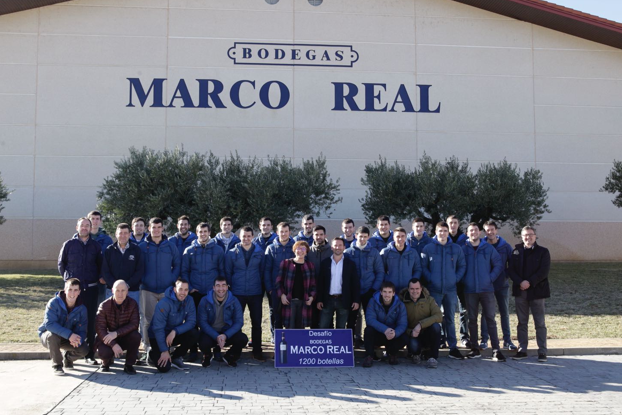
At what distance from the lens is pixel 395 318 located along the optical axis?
7.35 meters

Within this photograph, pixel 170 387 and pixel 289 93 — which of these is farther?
pixel 289 93

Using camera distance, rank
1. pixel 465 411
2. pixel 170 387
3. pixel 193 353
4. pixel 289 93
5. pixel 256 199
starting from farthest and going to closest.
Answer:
pixel 289 93
pixel 256 199
pixel 193 353
pixel 170 387
pixel 465 411

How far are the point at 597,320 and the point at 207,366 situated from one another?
726cm

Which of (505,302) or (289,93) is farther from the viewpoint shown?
(289,93)

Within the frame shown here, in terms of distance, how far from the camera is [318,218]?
19561 mm

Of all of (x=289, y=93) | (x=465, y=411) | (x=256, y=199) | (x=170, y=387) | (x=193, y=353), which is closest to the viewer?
(x=465, y=411)

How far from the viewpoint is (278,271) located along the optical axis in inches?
303

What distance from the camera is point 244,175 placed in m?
15.6

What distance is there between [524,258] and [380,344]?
2311 mm

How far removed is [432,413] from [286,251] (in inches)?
137

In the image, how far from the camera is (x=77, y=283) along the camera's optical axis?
674cm

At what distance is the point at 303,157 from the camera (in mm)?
19549

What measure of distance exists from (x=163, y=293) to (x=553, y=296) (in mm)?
9235

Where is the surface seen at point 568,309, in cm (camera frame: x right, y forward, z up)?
(520, 1137, -207)

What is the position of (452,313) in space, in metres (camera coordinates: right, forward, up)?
(1.93, 7.68, -1.45)

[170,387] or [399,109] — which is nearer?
[170,387]

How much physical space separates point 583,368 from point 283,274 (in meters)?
3.93

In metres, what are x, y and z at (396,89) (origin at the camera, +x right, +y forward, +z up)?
(3.00, 19.87, 4.16)

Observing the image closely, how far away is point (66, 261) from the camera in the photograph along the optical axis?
24.2ft

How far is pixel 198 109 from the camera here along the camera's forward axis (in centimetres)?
1930

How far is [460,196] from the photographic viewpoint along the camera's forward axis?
15.8m

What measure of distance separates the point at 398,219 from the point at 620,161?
8.64m
